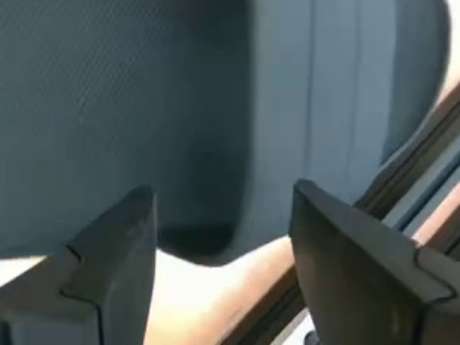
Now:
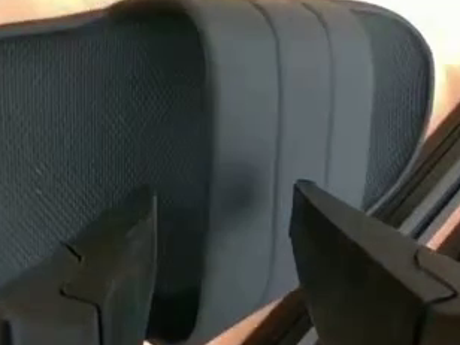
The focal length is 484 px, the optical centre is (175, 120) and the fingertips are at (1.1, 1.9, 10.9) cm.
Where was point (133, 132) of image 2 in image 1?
[175, 69]
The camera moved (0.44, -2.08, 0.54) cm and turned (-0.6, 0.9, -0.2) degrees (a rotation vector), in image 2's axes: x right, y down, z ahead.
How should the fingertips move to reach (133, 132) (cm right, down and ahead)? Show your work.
In image 1: (175, 69)
Lens distortion: small
Corrected for the turn = (175, 69) rotated by (0.6, -0.9, 0.2) degrees = (168, 64)
Disparity in y = 64 − 132 = -68 px
Pixels from centre = 64 − 120 = -56 px
Depth = (focal length × move down − pixels from centre × move ahead) / disparity = (484 × (-2.08) − (-56) × 0.54) / (-68) = (-1006.72 − (-30.24)) / (-68) = -976.48 / (-68) = 14.4 cm
Right of the camera = (x − centre x) × depth / focal length = (133 − 175) × 14.4 / 484 = -1.2 cm
Down from the camera = (y − centre y) × depth / focal length = (132 − 120) × 14.4 / 484 = 0.4 cm
Offset = (right, down, depth) − fingertips = (-1.2, 0.4, 14.4) − (1.1, 1.9, 10.9) = (-2.3, -1.5, 3.5) cm
Between the fingers? no
